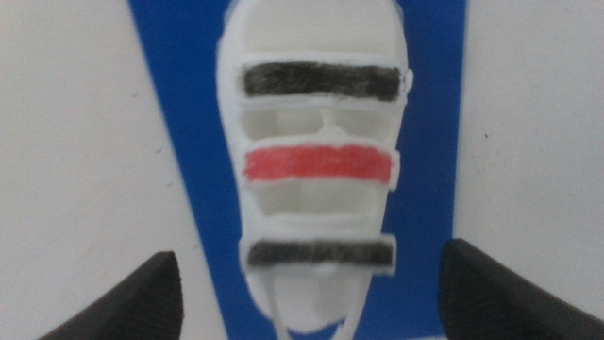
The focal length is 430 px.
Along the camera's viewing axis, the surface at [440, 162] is 15.8 centimeters out.
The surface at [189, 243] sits 16.4 centimeters from the camera.
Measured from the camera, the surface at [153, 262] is 10.7 centimeters away.
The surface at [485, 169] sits 16.1 centimeters from the camera.
